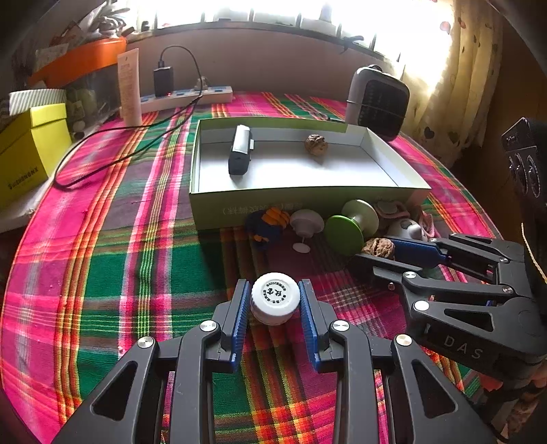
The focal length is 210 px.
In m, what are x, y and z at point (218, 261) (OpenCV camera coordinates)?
(-0.037, 0.020, 0.139)

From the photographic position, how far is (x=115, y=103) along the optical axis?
36.6 centimetres

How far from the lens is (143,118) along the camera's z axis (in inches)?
12.25

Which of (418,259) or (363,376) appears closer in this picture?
(363,376)

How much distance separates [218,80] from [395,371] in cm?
66.3

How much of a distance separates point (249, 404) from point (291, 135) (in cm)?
28.2

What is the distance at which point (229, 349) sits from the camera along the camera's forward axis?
0.229 feet

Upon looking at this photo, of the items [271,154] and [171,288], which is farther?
[271,154]

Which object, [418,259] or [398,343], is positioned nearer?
[398,343]

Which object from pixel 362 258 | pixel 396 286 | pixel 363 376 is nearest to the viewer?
pixel 363 376

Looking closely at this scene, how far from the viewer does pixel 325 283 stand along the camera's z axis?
0.451 feet

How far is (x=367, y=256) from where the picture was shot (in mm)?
128

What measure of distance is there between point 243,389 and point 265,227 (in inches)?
4.00

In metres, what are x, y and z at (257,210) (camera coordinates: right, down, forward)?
(-0.011, -0.015, 0.147)

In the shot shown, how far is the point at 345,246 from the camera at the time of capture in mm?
146

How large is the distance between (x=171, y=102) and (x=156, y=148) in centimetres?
20.0

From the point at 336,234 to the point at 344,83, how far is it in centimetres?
65.6

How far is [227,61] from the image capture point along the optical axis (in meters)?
0.431

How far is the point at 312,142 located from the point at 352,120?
0.149m

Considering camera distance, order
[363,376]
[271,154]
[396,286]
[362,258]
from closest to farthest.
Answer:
[363,376] → [396,286] → [362,258] → [271,154]

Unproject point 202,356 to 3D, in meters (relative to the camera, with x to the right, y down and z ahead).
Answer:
(-0.024, 0.043, 0.061)

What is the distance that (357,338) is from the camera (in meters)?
0.068

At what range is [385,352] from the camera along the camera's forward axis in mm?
62
